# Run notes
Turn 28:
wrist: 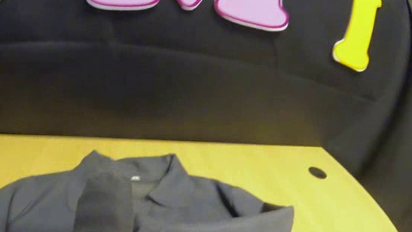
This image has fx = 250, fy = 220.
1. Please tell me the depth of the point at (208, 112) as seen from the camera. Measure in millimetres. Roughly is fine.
The z-distance from the camera to the point at (208, 112) is 519 millimetres.
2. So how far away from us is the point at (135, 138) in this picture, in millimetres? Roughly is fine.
The scene depth at the point at (135, 138) is 519 millimetres.
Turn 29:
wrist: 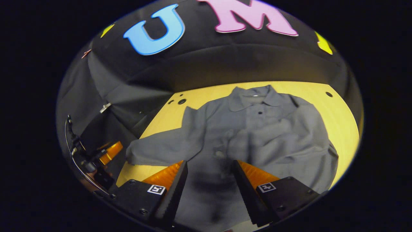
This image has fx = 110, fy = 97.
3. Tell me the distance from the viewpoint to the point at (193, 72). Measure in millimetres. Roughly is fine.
In camera coordinates, the point at (193, 72) has a depth of 477 millimetres.
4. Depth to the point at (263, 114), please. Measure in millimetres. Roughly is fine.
The point at (263, 114) appears at a camera distance of 313 millimetres.
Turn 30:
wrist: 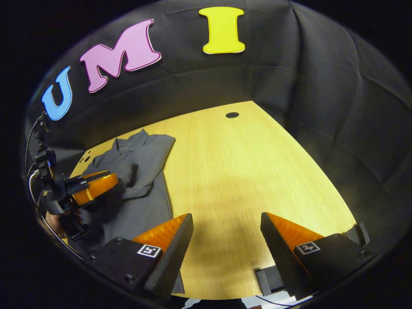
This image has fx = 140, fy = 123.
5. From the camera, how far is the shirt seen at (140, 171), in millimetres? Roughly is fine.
The picture puts the shirt seen at (140, 171) at a depth of 334 millimetres.
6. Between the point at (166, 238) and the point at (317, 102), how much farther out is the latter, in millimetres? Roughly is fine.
From the camera, the point at (317, 102) is more distant than the point at (166, 238) by 267 millimetres.
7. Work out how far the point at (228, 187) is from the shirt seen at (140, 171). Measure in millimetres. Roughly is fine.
The distance of the point at (228, 187) from the shirt seen at (140, 171) is about 231 millimetres.
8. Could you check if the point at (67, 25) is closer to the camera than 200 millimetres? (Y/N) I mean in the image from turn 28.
N
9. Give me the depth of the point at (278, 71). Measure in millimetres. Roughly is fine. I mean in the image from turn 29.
The scene depth at the point at (278, 71) is 366 millimetres.
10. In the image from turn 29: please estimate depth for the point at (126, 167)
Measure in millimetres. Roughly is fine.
The point at (126, 167) appears at a camera distance of 286 millimetres.
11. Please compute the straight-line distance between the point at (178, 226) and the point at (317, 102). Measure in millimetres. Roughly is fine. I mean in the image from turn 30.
From the point at (178, 226) to the point at (317, 102) it is 593 millimetres.
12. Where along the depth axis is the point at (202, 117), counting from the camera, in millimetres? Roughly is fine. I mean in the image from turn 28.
Judging by eye, the point at (202, 117) is 524 millimetres from the camera.
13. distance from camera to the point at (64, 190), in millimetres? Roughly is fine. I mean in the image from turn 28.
The point at (64, 190) sits 311 millimetres from the camera.
